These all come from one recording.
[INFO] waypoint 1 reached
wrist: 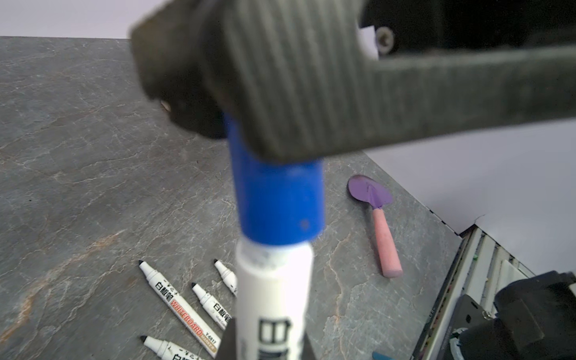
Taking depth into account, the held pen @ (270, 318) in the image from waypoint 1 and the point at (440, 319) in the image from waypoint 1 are 0.431 meters apart.
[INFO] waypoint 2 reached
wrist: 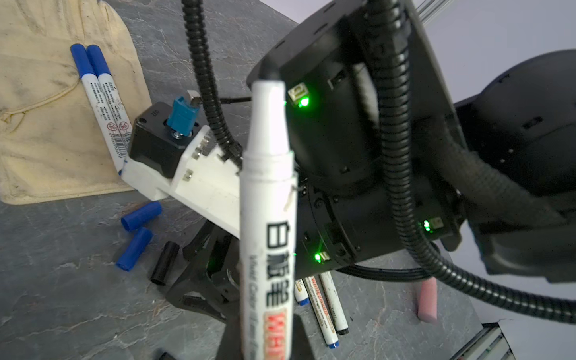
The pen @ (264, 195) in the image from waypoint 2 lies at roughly 0.055 meters from the camera.
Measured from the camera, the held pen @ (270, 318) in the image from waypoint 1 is 0.048 meters away.
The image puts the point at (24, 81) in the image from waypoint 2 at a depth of 0.206 meters.
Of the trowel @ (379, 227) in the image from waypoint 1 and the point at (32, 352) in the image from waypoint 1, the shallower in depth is the point at (32, 352) in the image from waypoint 1.
